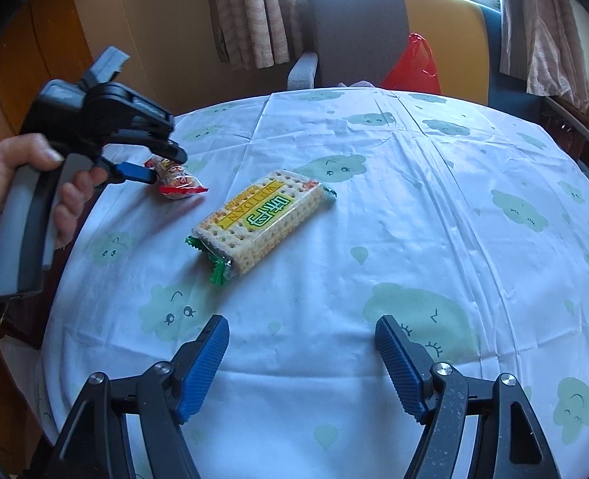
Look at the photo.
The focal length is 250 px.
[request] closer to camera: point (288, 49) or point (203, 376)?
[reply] point (203, 376)
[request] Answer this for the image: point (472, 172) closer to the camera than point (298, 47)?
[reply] yes
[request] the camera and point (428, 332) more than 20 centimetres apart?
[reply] no
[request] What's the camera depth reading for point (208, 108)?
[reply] 40.8 centimetres
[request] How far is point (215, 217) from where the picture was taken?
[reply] 16.8 centimetres
